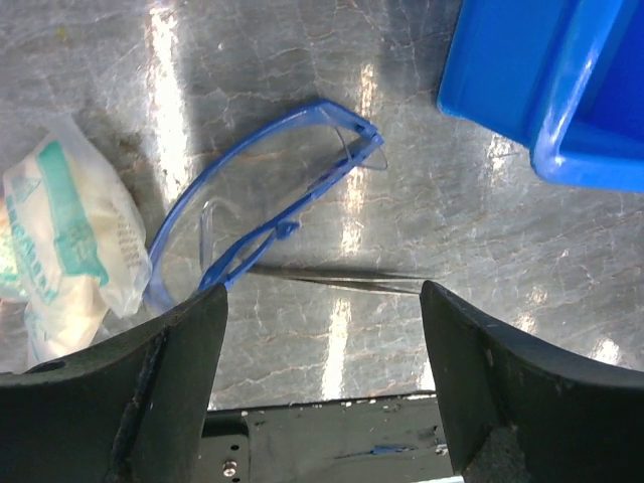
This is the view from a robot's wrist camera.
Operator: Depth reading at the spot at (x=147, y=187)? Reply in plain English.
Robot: Measured from the camera, the spot at (x=147, y=187) is 188 millimetres away.
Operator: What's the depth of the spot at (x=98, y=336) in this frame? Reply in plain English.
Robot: The estimated depth of the spot at (x=98, y=336) from the camera is 225 millimetres.
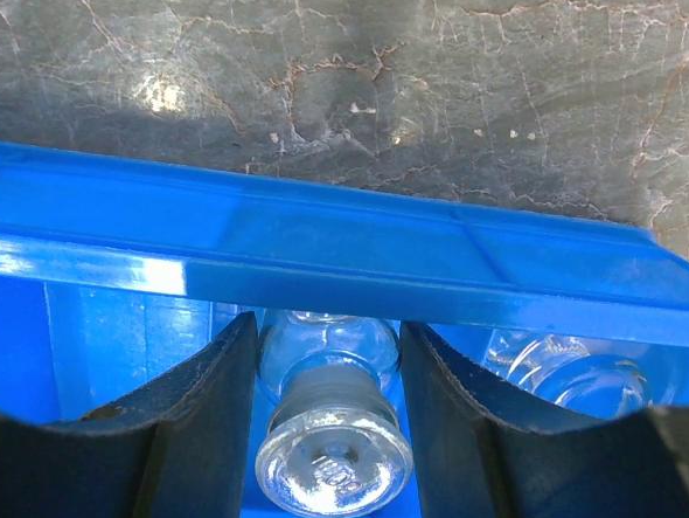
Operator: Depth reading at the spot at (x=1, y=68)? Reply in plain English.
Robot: Measured from the camera, the spot at (x=1, y=68) is 155 millimetres away.
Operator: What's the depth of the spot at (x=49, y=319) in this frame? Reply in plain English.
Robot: The estimated depth of the spot at (x=49, y=319) from the camera is 191 millimetres.
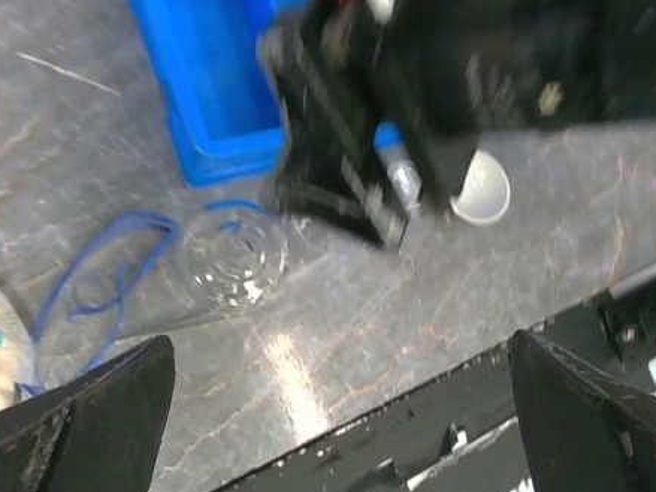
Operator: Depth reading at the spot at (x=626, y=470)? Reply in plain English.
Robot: Measured from the camera, the spot at (x=626, y=470) is 84 millimetres away.
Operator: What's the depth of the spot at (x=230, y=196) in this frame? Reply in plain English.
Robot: The estimated depth of the spot at (x=230, y=196) from the camera is 451 millimetres.
